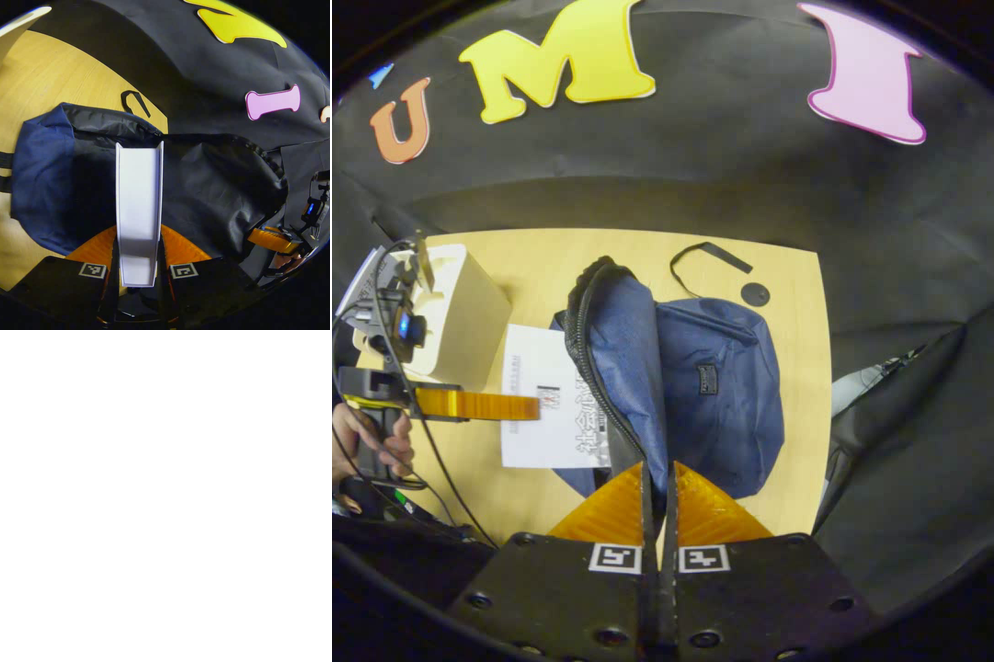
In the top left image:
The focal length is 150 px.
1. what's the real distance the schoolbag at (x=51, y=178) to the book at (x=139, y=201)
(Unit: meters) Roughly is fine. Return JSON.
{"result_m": 0.17}
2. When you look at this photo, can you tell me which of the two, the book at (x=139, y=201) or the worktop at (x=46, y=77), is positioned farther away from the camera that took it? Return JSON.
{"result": "worktop"}
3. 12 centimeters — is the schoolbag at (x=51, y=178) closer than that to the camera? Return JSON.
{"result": false}
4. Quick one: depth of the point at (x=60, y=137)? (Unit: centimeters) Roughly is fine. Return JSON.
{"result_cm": 19}
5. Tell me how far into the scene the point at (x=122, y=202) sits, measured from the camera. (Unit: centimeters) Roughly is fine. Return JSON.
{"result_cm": 11}
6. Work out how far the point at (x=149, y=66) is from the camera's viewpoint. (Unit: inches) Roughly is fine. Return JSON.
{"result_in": 14}
